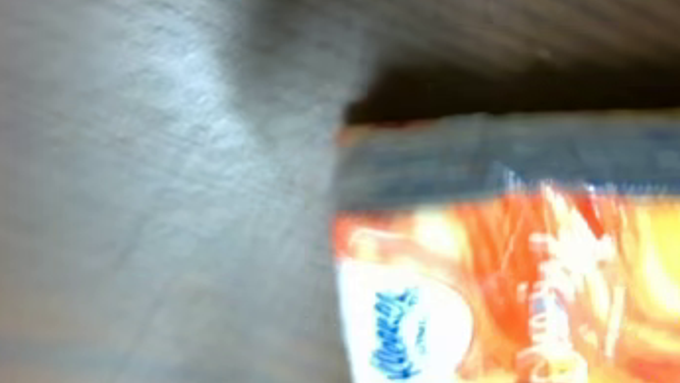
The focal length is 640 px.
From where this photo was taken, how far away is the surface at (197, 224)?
about 145 mm
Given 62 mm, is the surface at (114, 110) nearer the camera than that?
no
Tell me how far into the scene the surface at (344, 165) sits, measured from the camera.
about 116 mm
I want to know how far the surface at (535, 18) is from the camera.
about 111 mm
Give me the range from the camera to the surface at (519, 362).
about 117 mm
